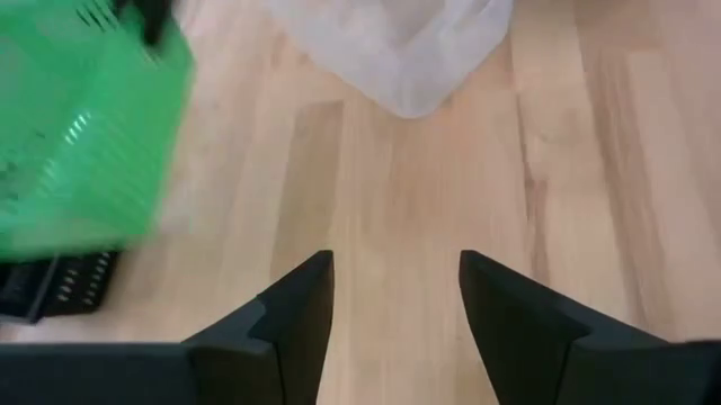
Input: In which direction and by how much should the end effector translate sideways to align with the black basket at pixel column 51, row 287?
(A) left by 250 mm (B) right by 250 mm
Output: (A)
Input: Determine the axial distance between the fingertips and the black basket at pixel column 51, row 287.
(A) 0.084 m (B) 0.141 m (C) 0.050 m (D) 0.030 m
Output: (B)
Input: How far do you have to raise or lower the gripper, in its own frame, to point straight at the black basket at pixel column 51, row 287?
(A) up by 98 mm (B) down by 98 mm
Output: (B)
